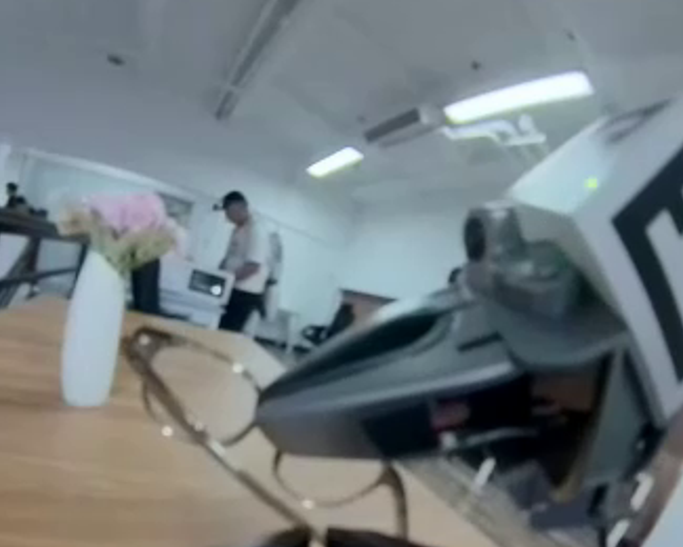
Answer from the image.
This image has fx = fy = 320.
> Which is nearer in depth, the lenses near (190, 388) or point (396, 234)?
lenses near (190, 388)
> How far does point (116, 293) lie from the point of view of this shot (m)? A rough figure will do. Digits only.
0.4
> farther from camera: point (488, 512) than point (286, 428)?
Yes
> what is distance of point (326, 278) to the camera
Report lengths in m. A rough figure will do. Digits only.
6.1
